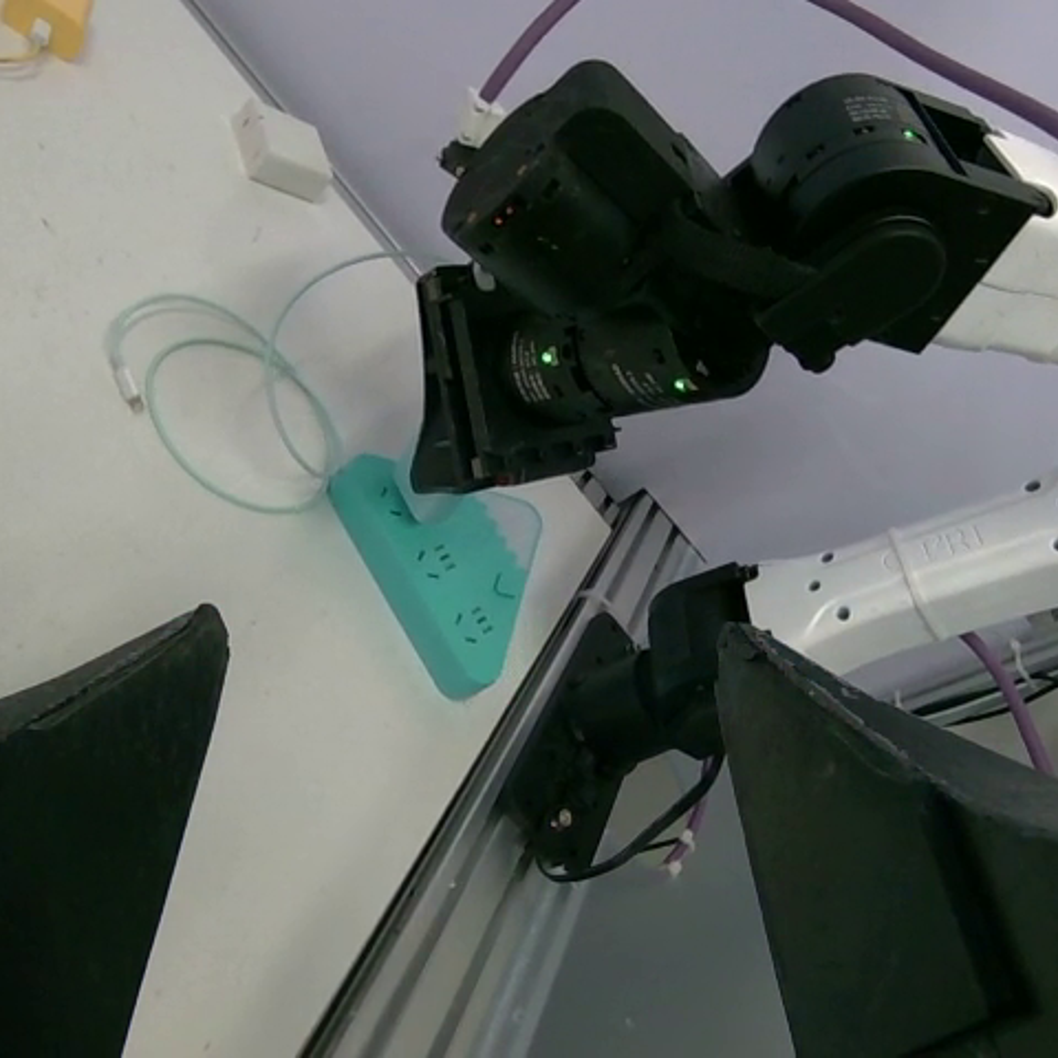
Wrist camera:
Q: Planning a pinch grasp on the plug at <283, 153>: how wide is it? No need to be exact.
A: 7 centimeters.
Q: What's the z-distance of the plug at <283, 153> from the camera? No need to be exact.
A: 60 centimeters.
